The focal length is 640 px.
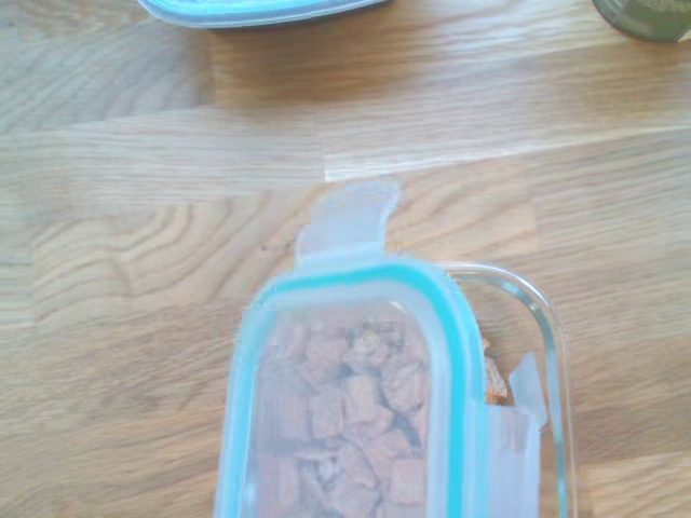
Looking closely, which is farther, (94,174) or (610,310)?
(94,174)

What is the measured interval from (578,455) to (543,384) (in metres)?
0.035

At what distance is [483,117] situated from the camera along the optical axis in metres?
0.334

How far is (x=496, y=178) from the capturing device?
0.328 meters

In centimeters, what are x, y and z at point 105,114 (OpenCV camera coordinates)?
(-13.0, -7.7, 34.1)

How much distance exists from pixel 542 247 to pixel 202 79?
0.196 m

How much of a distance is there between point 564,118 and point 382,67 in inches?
3.82

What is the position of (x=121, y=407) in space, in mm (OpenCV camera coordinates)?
(-112, 69, 312)

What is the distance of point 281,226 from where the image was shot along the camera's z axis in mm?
327

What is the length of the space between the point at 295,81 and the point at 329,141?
1.51 inches

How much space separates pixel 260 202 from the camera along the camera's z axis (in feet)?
1.081

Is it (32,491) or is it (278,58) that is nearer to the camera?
(32,491)

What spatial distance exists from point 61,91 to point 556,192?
0.861 feet

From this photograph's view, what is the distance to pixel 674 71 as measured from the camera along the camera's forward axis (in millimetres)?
335

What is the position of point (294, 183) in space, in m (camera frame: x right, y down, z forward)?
(-0.031, -0.040, 0.331)

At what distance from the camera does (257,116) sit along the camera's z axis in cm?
33.8

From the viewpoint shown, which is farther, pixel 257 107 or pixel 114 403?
pixel 257 107

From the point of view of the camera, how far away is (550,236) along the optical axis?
0.321 m

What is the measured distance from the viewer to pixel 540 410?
305 millimetres

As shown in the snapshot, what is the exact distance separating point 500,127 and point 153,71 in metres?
0.184

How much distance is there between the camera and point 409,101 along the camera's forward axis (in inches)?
13.27
